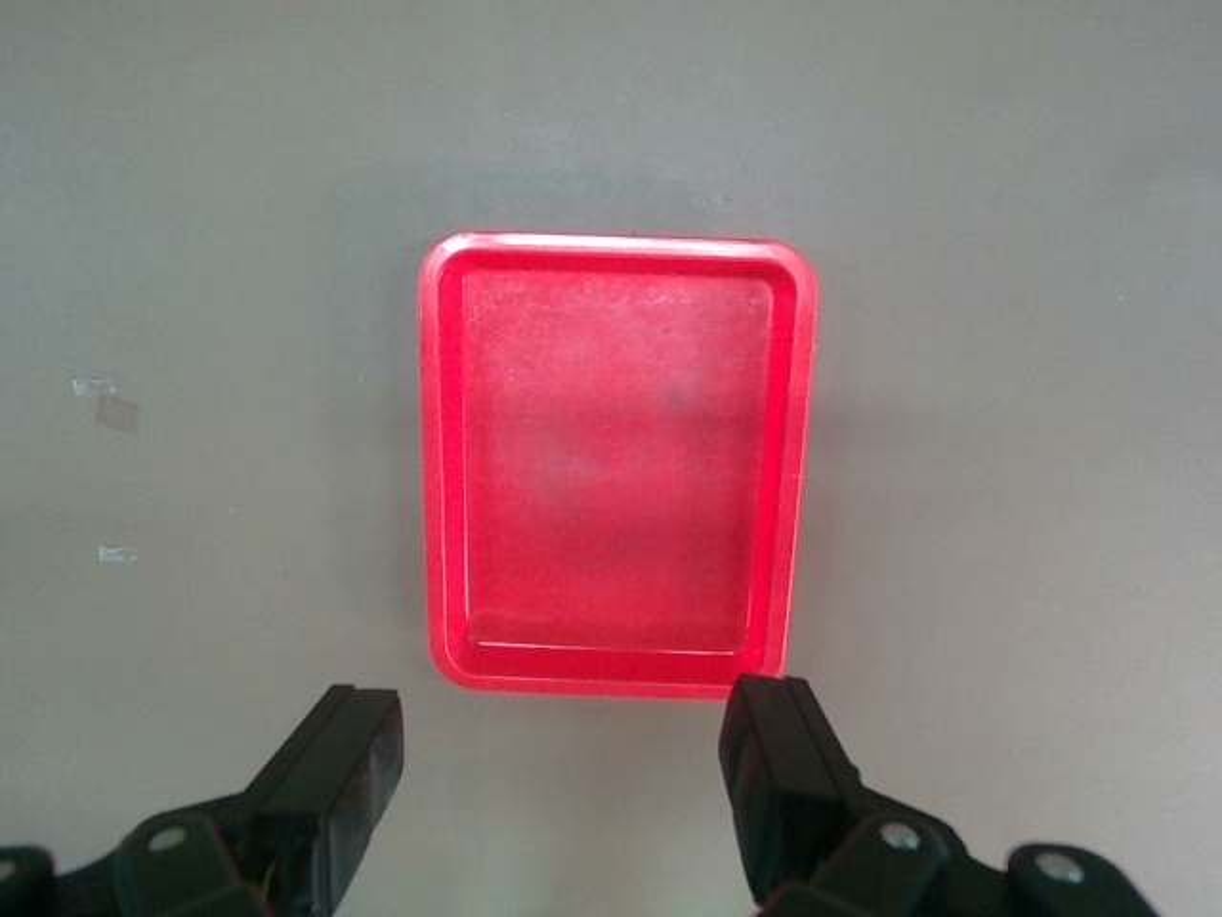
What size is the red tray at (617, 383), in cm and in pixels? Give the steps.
Real span: about 33.2 cm
Edge pixels: (606, 693), (620, 237)
Span in pixels = sqrt((620 - 606)^2 + (693 - 237)^2) = 456 px
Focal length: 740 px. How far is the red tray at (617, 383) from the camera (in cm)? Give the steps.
Distance = focal length * real span / span in pixels = 740 * 33.2 / 456 = 53.9 cm
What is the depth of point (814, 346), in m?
0.520
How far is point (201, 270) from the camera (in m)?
0.522
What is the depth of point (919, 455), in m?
0.536
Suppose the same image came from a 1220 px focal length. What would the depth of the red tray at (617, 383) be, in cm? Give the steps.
Distance = focal length * real span / span in pixels = 1220 * 33.2 / 456 = 88.8 cm
